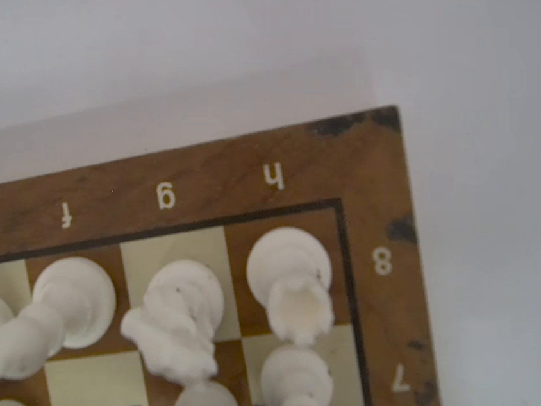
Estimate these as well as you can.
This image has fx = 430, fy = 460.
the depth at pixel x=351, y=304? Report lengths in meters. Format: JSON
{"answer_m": 0.104}
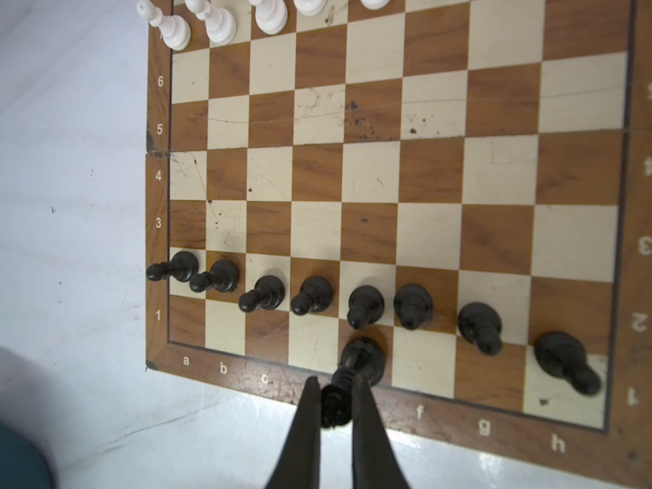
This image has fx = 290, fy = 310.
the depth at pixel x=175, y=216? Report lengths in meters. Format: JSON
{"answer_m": 0.164}
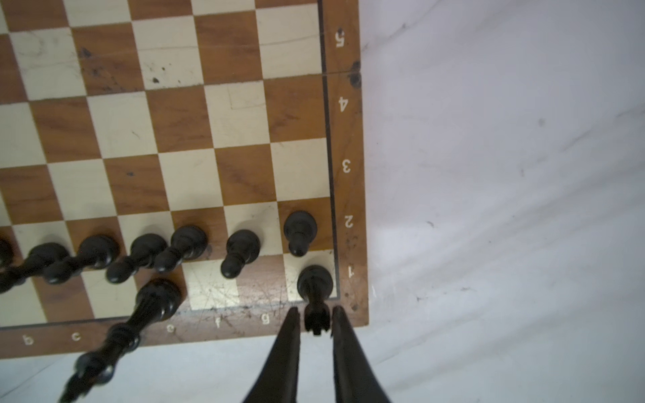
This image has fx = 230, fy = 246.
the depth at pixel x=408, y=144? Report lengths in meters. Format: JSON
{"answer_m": 0.118}
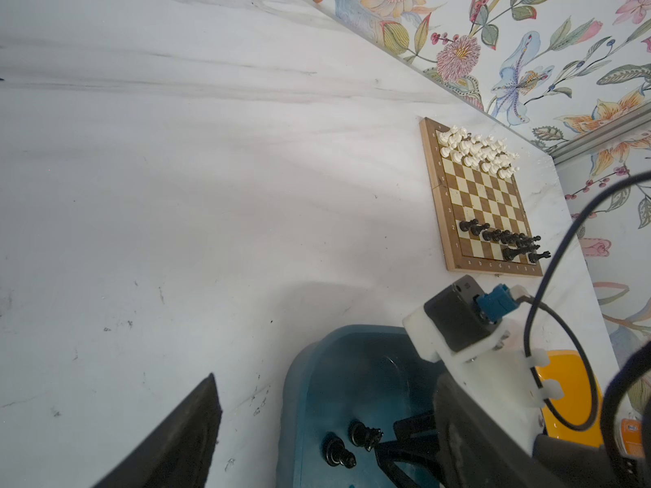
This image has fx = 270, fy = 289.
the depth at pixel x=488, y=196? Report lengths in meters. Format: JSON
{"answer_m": 0.471}
